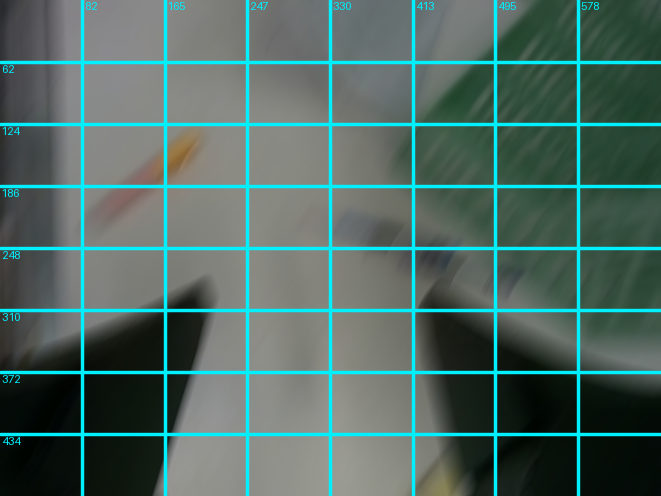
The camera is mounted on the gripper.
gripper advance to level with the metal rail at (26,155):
8 inches
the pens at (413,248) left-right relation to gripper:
right
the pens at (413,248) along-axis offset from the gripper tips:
6 inches
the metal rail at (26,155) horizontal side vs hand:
left
